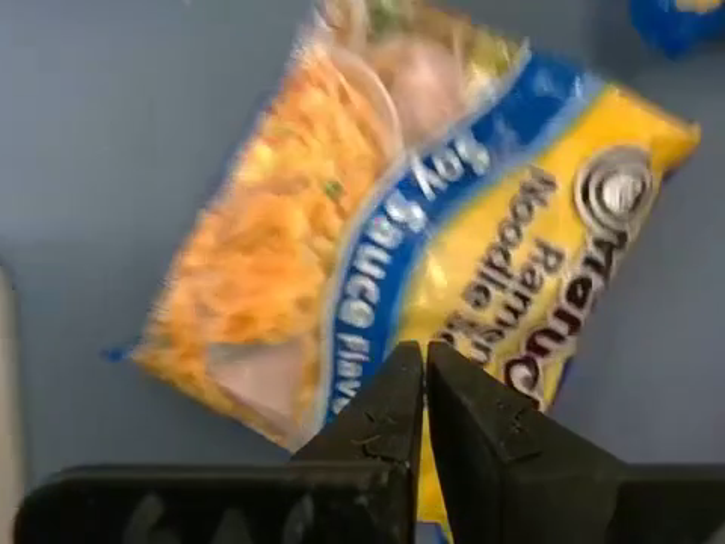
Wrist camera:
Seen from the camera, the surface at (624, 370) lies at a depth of 5 inches.
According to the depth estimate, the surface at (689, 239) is 5 inches from the camera.
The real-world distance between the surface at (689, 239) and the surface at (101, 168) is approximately 7 inches.
